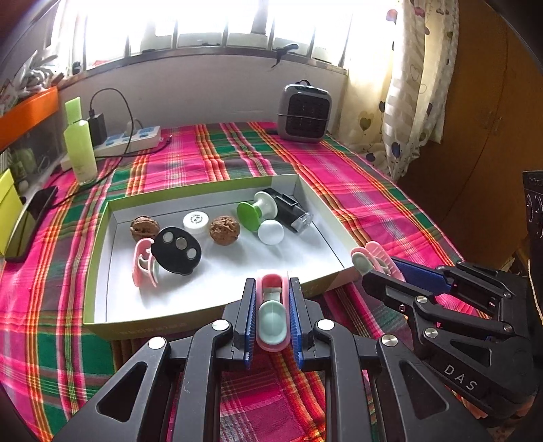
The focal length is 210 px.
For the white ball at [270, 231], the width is 2.6 centimeters.
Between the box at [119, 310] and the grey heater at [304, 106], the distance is 46.3 centimeters.
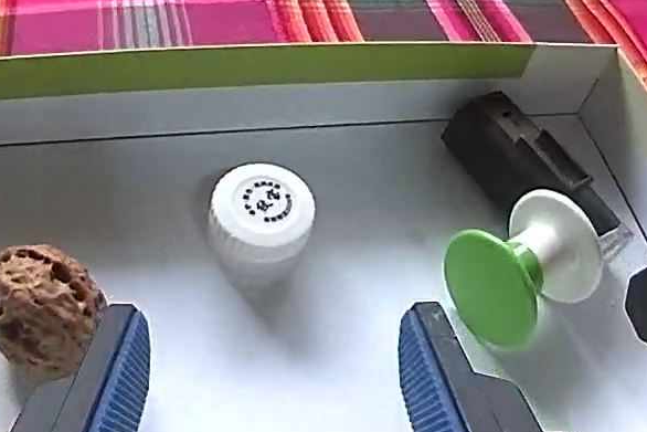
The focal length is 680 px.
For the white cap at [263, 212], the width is 2.6 centimeters.
